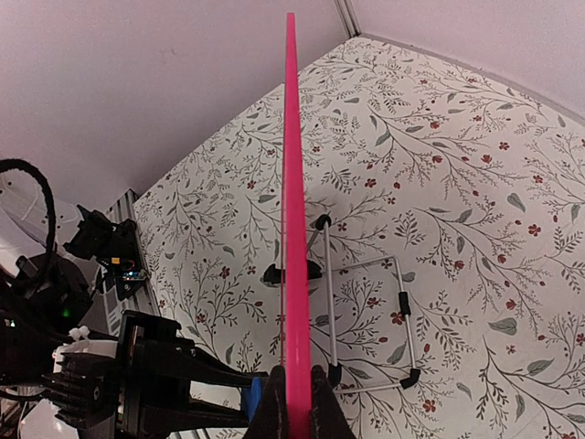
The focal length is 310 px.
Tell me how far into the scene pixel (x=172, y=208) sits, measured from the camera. 59.0 centimeters
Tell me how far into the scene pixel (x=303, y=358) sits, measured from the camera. 7.5 centimeters
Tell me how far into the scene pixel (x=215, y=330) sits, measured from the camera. 40.0 centimeters
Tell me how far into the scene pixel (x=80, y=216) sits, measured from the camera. 43.3 centimeters
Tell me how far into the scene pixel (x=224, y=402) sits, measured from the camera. 33.5 centimeters
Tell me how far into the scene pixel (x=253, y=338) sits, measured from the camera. 37.3 centimeters
